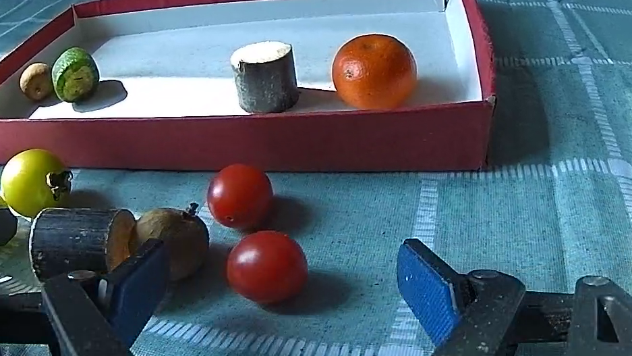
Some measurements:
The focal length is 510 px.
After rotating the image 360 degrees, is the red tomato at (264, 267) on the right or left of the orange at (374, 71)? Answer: left
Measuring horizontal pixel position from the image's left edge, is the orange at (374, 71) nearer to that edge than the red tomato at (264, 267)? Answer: no
